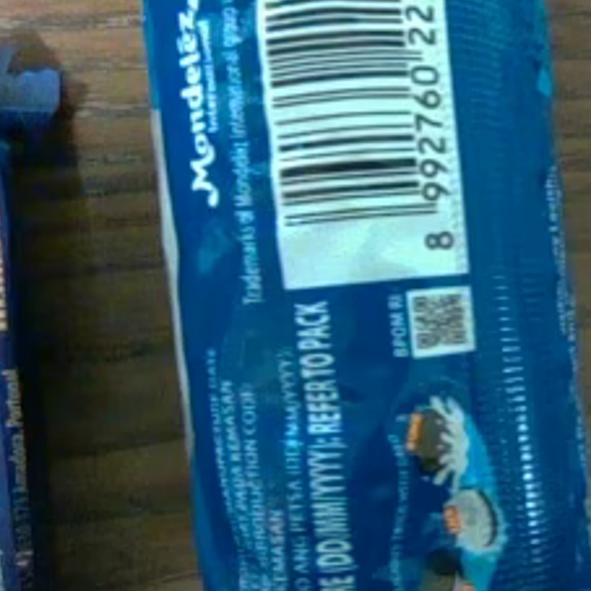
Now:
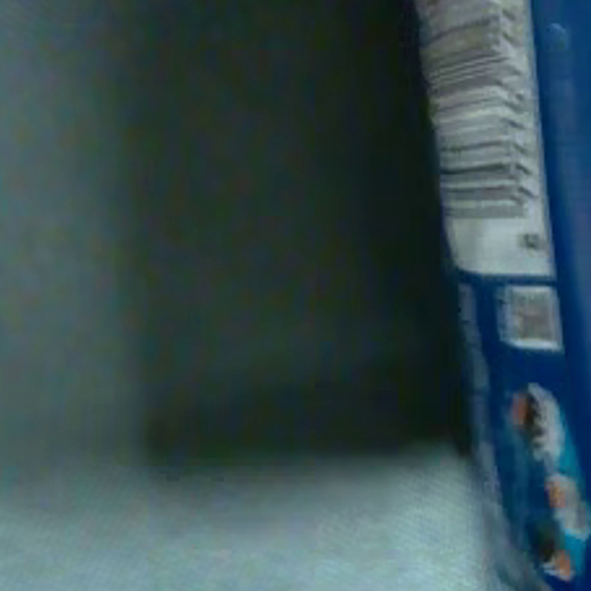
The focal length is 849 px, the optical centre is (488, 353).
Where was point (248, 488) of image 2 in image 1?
out of view
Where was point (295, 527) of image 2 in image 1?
out of view
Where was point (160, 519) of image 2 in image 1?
out of view
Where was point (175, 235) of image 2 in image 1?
out of view
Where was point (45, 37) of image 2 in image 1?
out of view
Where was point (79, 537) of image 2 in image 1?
out of view
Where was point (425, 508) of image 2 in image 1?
out of view
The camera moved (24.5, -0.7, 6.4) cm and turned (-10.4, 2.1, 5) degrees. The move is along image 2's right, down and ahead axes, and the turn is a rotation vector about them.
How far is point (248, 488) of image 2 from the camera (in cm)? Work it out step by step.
Match in image 1: out of view, so can't triangulate
Depth ~ 11.4 cm
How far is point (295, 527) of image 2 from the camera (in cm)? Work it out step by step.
Match in image 1: out of view, so can't triangulate
Depth ~ 11.7 cm
